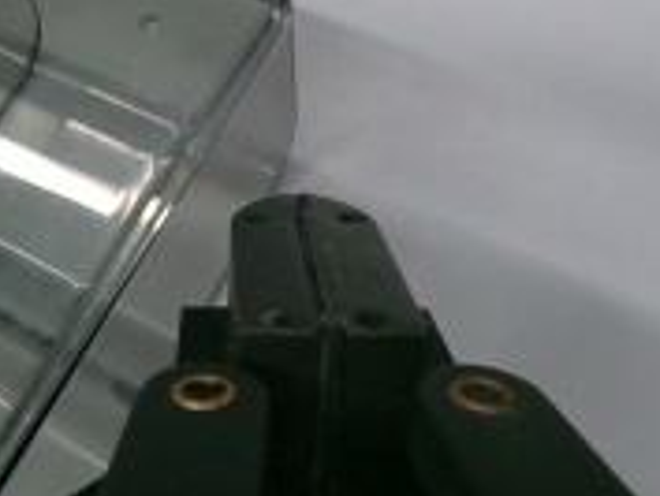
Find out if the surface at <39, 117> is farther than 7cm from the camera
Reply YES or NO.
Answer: YES
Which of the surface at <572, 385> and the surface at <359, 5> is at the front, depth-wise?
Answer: The surface at <572, 385>
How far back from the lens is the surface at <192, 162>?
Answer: 16.2cm
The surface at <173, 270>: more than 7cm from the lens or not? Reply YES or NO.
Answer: YES
